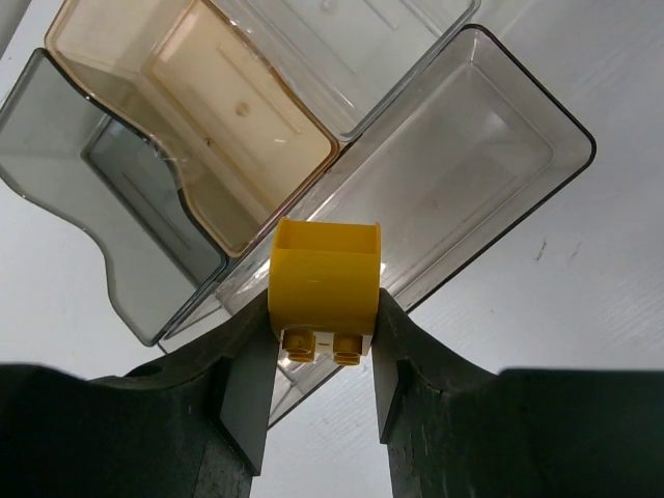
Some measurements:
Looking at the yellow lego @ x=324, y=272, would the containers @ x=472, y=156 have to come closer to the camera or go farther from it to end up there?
closer

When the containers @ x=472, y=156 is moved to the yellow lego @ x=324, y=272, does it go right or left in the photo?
left

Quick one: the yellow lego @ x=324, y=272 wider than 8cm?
no

